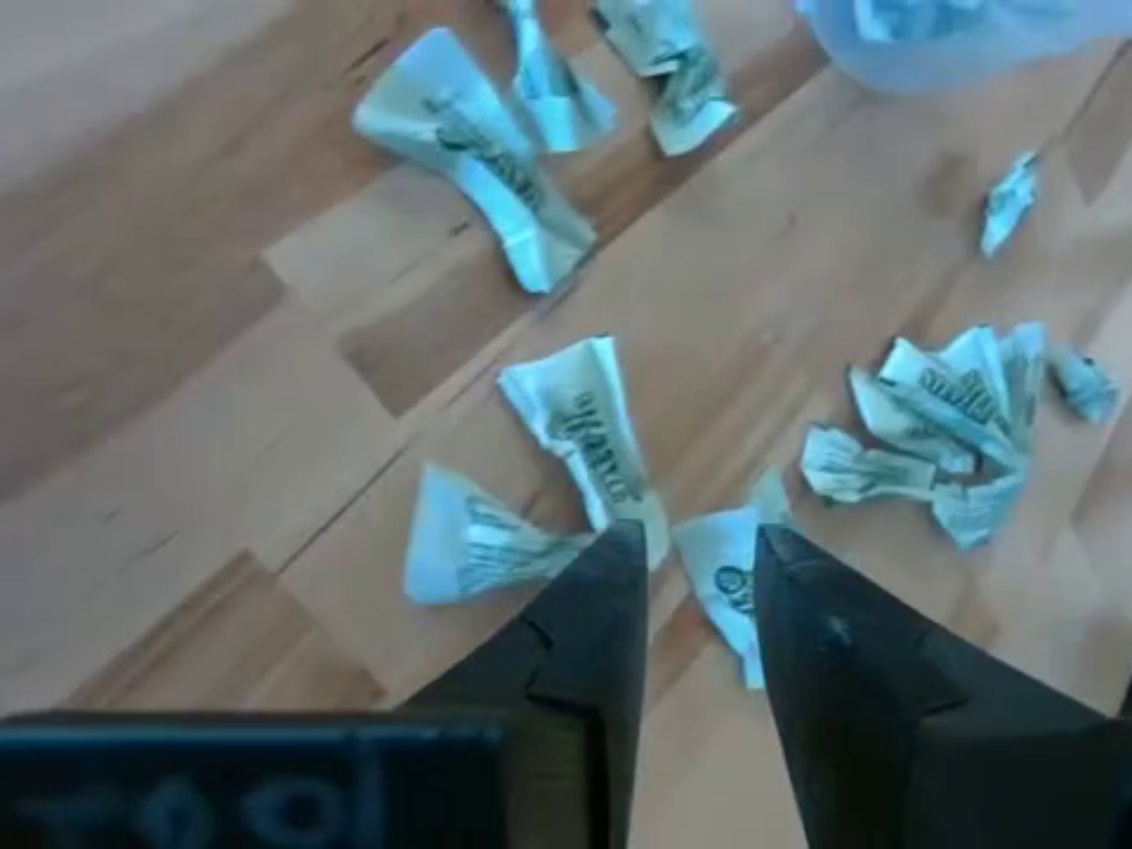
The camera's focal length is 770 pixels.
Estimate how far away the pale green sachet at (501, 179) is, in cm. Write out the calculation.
Actual size ≈ 6.0 cm
Opposite edges: (389, 67), (579, 257)
Size in the image = √((579 − 389)² + (257 − 67)²) = 269 px
Depth = focal length × actual size / size in the image = 770 × 6.0 / 269 = 17.2 cm
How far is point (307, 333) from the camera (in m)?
0.16
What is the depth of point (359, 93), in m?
0.17
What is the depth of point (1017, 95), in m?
0.34
